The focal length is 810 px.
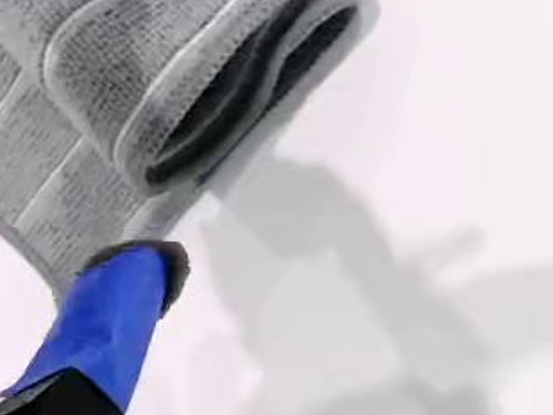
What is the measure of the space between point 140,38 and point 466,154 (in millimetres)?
72

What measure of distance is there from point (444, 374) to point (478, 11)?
0.265 ft

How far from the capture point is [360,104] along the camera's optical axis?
0.577 ft

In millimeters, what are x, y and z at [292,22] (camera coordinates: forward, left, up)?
(160, -3, 37)

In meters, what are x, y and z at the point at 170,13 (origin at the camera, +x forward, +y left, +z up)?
(0.161, 0.021, 0.039)

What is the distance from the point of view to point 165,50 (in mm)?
163

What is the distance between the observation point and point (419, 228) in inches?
7.08

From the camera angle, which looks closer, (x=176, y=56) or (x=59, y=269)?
(x=176, y=56)

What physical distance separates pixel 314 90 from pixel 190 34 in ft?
0.11

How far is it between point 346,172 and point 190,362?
0.07 m

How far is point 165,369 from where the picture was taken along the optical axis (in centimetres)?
21.7

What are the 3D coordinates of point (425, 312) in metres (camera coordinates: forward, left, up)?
(0.185, -0.033, -0.023)

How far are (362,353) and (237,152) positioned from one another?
0.06 metres

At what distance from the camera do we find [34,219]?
0.21m

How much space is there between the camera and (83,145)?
7.83 inches

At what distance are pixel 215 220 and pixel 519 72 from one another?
0.08m

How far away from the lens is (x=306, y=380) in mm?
202

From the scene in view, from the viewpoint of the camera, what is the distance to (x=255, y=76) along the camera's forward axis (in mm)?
163

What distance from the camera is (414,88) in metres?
0.17
